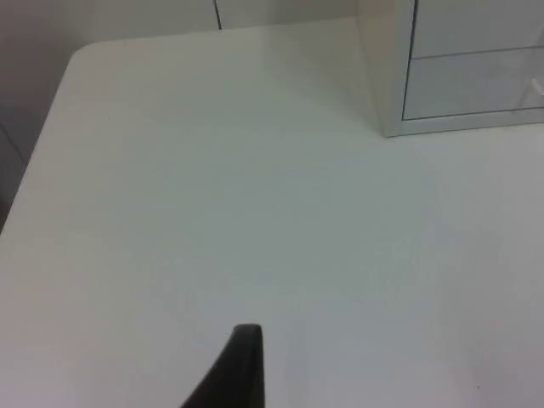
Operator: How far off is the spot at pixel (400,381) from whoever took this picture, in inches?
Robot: 15.6 inches.
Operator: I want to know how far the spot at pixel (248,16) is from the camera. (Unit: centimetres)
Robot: 74.5 centimetres.
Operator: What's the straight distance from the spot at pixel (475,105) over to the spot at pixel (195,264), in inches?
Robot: 13.0 inches.
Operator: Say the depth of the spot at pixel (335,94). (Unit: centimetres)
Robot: 63.6 centimetres.
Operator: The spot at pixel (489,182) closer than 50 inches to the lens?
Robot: Yes.
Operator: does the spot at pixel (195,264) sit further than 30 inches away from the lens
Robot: No.
